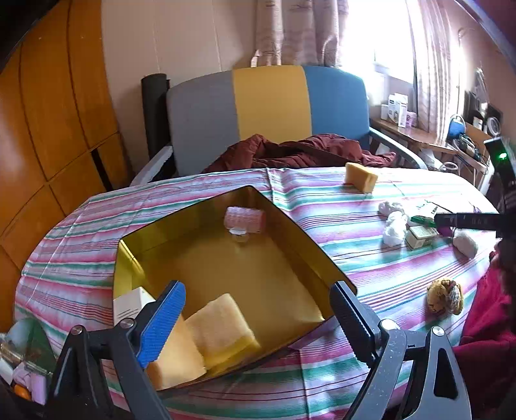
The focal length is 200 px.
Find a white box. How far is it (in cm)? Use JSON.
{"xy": [129, 304], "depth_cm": 19.5}
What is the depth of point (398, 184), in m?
0.449
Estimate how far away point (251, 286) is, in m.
0.270
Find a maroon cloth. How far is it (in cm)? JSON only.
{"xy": [303, 152], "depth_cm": 62.2}
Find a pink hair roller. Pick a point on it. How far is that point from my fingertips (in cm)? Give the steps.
Where the fingertips would meet: at (256, 278), depth ≈ 13.1 cm
Pink hair roller: at (245, 218), depth ≈ 33.1 cm
Ahead = object depth - fingertip depth = 33.1 - 13.1 = 20.0 cm
Right of the fingertips ≈ -1.9 cm
Down from the fingertips ≈ -4.8 cm
Total distance = √(ahead² + right² + down²) = √(20.0² + (-1.9)² + (-4.8)²) = 20.7 cm
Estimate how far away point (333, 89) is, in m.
0.827
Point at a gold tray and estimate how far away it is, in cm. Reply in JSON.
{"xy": [310, 246], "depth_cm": 25.8}
